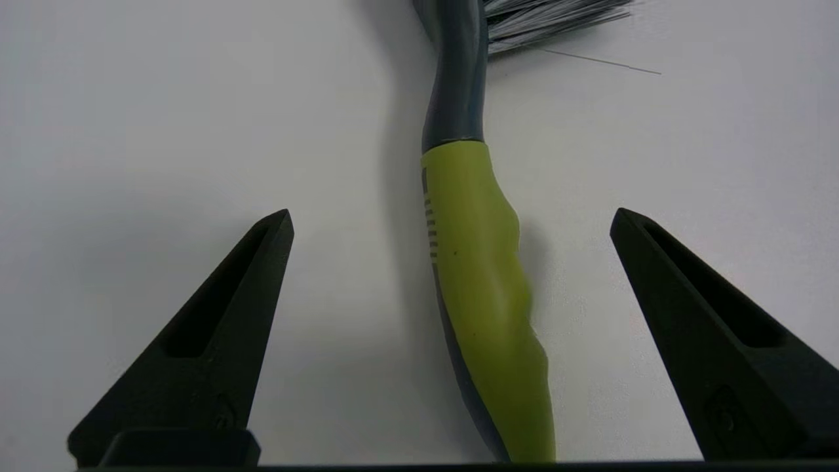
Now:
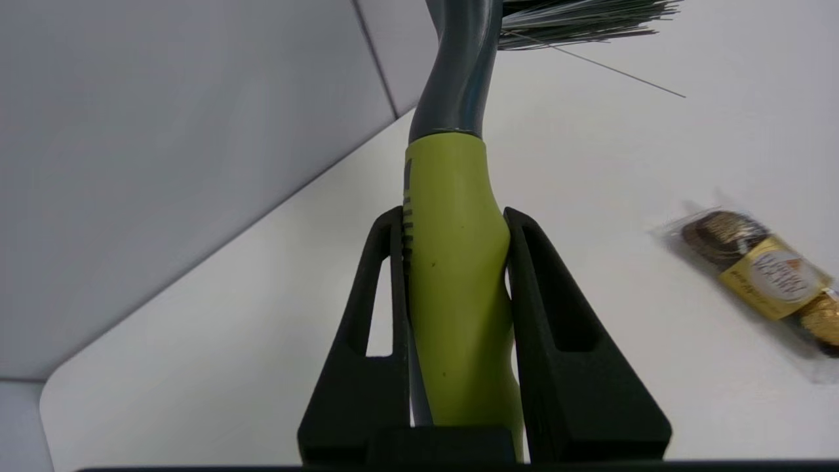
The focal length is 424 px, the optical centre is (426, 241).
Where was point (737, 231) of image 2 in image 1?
out of view
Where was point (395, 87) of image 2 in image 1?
out of view
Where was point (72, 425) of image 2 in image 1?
out of view
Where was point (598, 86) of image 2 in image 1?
out of view
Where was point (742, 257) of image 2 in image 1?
out of view
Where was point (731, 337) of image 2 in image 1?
out of view
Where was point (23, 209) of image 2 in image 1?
out of view
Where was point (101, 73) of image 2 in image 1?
out of view
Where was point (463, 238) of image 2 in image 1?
moved
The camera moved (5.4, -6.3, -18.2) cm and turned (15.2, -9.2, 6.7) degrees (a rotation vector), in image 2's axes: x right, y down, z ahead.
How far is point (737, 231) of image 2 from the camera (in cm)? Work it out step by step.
In image 1: out of view, so can't triangulate
Depth ≈ 29.4 cm
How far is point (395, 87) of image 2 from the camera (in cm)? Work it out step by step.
In image 1: out of view, so can't triangulate
Depth ≈ 39.5 cm
